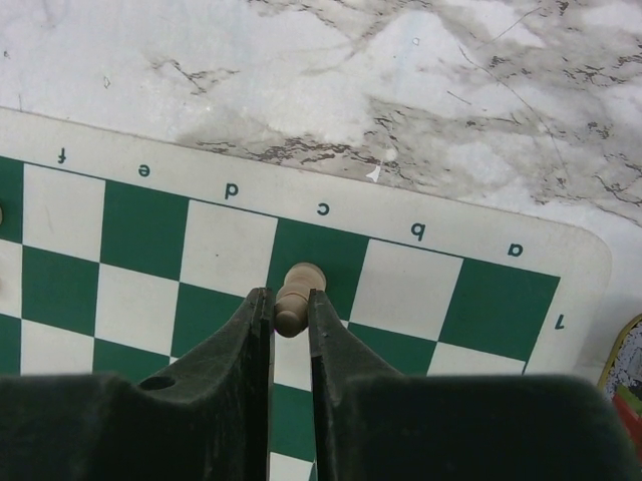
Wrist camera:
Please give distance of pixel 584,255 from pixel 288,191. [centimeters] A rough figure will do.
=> The distance is about 11 cm.
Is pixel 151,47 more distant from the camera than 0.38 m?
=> Nope
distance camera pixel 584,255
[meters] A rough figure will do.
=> Estimated at 0.17 m.
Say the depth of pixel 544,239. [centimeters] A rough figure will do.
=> It's roughly 17 cm from the lens.
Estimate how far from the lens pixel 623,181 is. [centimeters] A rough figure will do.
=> 16 cm.
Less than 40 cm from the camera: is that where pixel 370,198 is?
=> Yep
